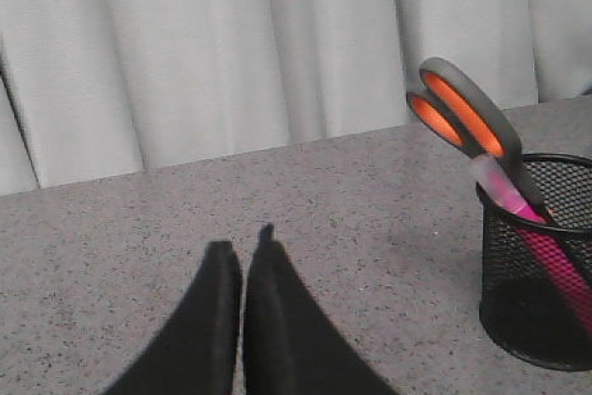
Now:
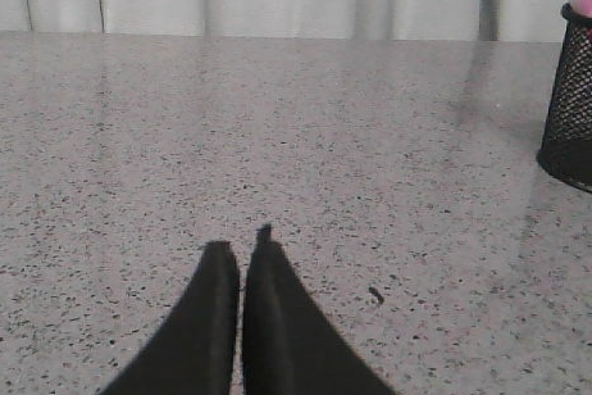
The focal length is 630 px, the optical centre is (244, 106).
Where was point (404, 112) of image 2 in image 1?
[347, 261]
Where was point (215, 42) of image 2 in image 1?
[154, 181]
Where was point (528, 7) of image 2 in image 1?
hidden
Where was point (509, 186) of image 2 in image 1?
[456, 370]
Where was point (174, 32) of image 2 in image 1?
[111, 172]
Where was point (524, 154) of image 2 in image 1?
[467, 312]
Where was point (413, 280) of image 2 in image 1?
out of view
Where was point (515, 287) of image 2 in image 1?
out of view
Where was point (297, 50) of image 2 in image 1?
[237, 177]
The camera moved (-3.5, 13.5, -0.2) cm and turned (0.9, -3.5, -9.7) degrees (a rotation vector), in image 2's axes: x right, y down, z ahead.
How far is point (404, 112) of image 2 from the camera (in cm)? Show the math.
Same point in image 1: (347, 261)
Lens distortion: small
With the camera's turn undone = (347, 261) rotated by (-0.9, 3.5, 9.7) degrees = (358, 292)
Shift in y = 292 - 112 = 180 px
Pixels from centre = 292 - 106 = 186 px
Depth = (focal length · move down - pixels from centre · move ahead) / shift = (630 · 13.5 - 186 · (-0.2)) / 180 = (8505 - (-37.2)) / 180 = 8542.2 / 180 = 47.5 cm
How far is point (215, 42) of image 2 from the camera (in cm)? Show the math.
Same point in image 1: (154, 181)
Lens distortion: small
With the camera's turn undone = (154, 181) rotated by (-0.9, 3.5, 9.7) degrees = (181, 177)
Shift in y = 177 - 42 = 135 px
Pixels from centre = 177 - 106 = 71 px
Depth = (focal length · move down - pixels from centre · move ahead) / shift = (630 · 13.5 - 71 · (-0.2)) / 135 = (8505 - (-14.2)) / 135 = 8519.2 / 135 = 63.1 cm
